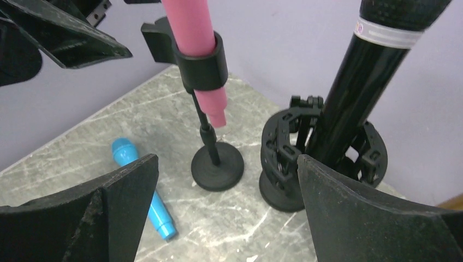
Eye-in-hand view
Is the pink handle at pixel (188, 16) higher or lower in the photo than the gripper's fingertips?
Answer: Higher.
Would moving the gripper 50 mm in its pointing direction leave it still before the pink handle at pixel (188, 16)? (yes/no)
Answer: Yes.
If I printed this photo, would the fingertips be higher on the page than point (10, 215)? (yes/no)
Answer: Yes.
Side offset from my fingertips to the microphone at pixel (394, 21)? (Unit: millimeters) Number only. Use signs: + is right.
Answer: +92
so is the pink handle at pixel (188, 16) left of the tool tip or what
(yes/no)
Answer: Yes.
